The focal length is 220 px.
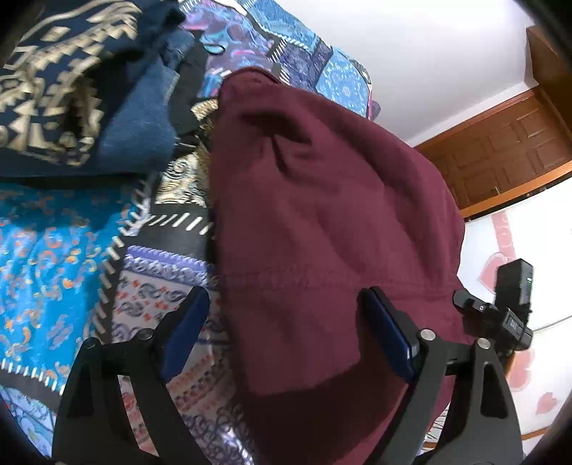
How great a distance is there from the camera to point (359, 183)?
0.417ft

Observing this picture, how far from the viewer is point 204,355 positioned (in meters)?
0.112

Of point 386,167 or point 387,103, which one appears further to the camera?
point 387,103

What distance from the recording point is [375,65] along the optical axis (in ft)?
3.461

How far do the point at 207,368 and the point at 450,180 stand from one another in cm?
207.2

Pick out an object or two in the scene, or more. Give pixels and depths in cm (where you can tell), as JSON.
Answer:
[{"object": "brown wooden door", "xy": [501, 150]}, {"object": "dark maroon fabric garment", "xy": [322, 229], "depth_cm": 11.4}]

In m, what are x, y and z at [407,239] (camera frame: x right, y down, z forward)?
(0.081, 0.005, 0.134)

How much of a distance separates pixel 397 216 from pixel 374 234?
3.1 centimetres

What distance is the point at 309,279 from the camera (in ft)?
0.332

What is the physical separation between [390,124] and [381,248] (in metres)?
1.990

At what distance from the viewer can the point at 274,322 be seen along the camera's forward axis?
96 millimetres

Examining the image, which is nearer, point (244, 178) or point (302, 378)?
point (302, 378)

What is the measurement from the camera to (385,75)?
1123 millimetres

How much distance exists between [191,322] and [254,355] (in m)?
0.034

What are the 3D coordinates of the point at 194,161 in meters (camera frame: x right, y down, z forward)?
(-0.078, -0.059, 0.167)

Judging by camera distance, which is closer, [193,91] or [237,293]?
[237,293]

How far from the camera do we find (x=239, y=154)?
0.403 ft

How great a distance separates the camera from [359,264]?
11.4 centimetres
